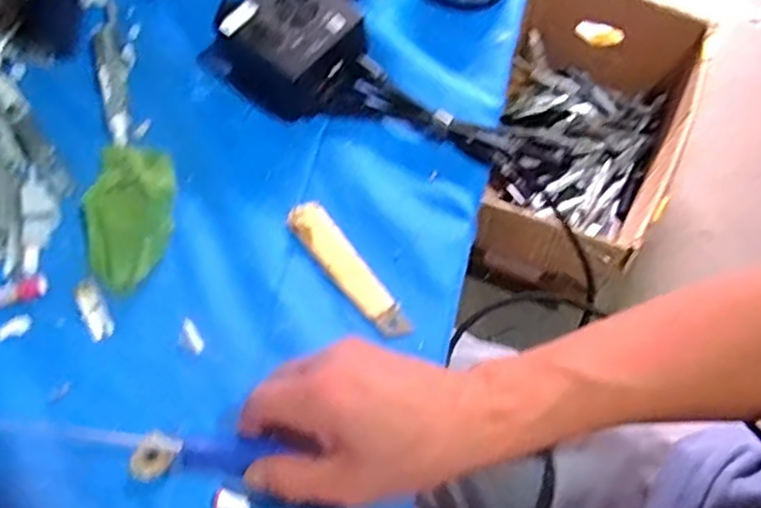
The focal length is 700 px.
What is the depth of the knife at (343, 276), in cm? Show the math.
Edges: (296, 206), (401, 336)
Physical size parallel to the image plane ~ 10.8 cm
Apparent size = sqrt((401 - 296)**2 + (336 - 206)**2) = 167 px
Distance from the camera = focal length * physical size / apparent size = 700 * 10.8 / 167 = 45.3 cm
